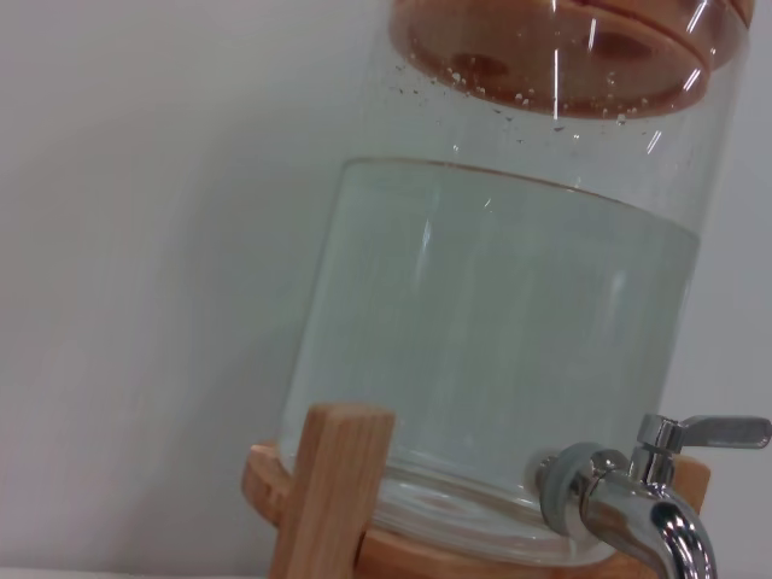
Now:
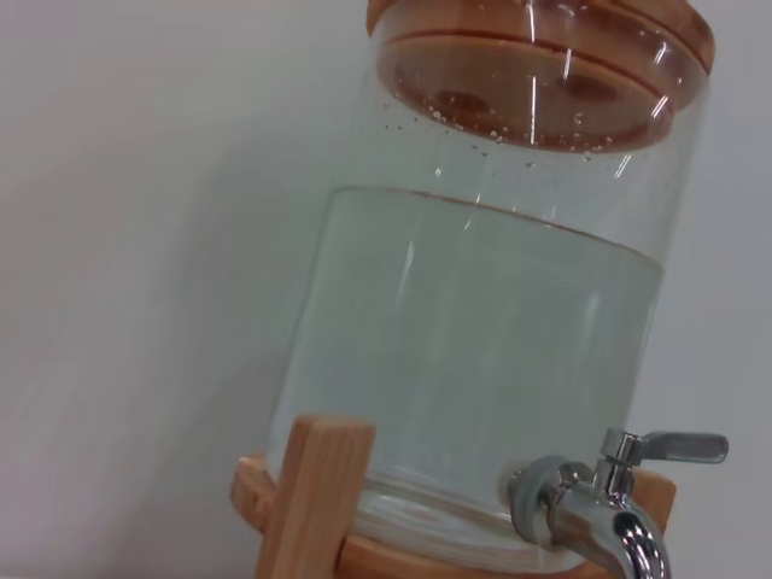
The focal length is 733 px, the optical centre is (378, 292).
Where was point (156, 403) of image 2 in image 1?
[164, 387]
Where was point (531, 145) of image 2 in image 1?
[557, 110]
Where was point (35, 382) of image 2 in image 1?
[39, 368]
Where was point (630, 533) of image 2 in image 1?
[670, 525]
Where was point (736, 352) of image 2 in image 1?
[761, 325]
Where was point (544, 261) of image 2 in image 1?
[574, 234]
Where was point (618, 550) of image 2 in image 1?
[657, 543]
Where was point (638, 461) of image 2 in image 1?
[679, 448]
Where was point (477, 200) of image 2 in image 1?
[499, 169]
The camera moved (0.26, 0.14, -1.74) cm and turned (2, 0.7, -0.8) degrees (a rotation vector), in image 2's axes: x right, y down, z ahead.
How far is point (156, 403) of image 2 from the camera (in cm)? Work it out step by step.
Same point in image 1: (164, 387)
Lens distortion: small
With the camera's turn undone = (164, 387) rotated by (-2, -0.7, 0.8) degrees = (152, 410)
Disparity in y = 410 - 403 = 7 px, too small to triangulate
Estimated depth ≈ 42.1 cm
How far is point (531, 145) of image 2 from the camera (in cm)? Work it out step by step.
Same point in image 1: (557, 110)
Lens distortion: small
With the camera's turn undone = (557, 110) rotated by (-2, -0.7, 0.8) degrees = (548, 140)
Disparity in x = 548 - 531 = 17 px
Pixels from centre = 548 - 378 = 170 px
Depth = (focal length * move right - pixels from centre * move ahead) / disparity = (733 * 0.26 - 170 * (-1.74)) / 17 = (190.58 - (-295.8)) / 17 = 486.38 / 17 = 28.6 cm
